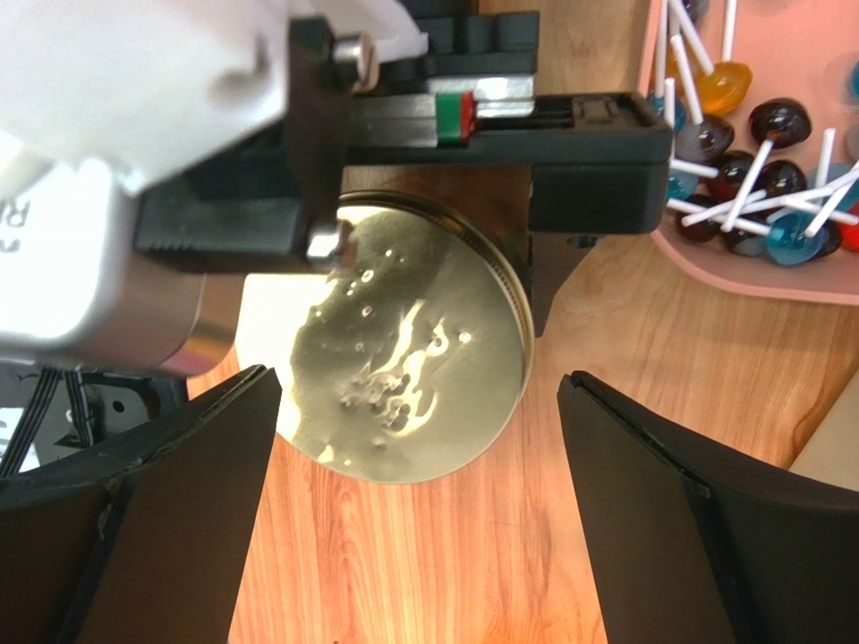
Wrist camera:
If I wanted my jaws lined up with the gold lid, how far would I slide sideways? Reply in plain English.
Lining my fingers up with the gold lid takes a sideways move of 0.5 cm left.
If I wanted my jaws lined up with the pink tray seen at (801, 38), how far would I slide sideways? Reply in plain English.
Lining my fingers up with the pink tray takes a sideways move of 11.0 cm right.
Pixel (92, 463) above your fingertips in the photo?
No.
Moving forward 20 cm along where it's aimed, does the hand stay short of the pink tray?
No
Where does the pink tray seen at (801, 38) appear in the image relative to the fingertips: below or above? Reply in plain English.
In the image, the pink tray seen at (801, 38) is above the fingertips.
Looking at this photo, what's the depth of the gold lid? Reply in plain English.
Measured from the camera, the gold lid is 15.3 cm away.
